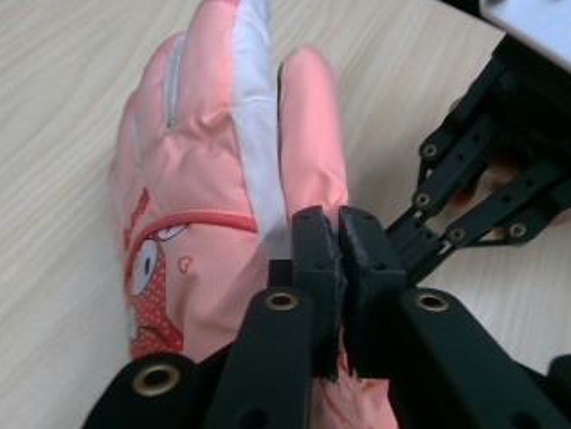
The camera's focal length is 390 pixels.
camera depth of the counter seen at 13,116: 23 cm
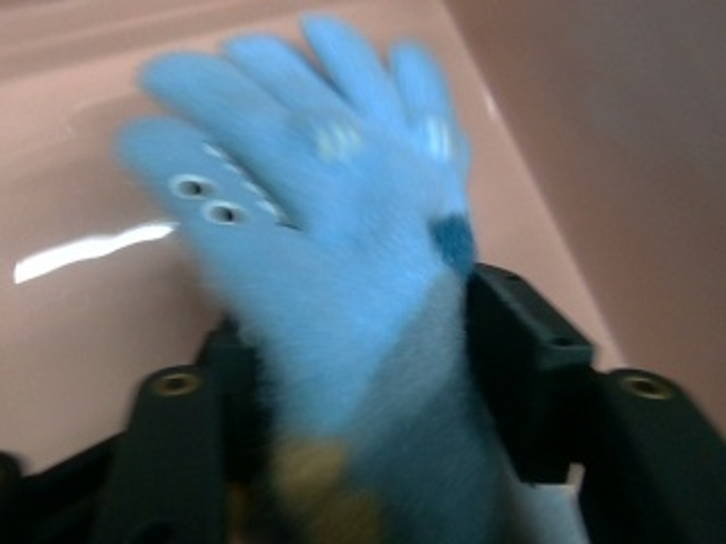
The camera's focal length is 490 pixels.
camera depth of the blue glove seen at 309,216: 10 cm
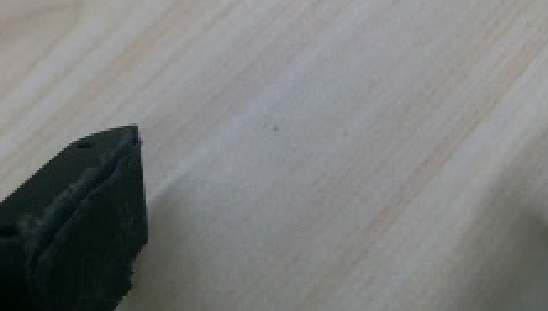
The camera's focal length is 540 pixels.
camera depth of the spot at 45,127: 12 cm
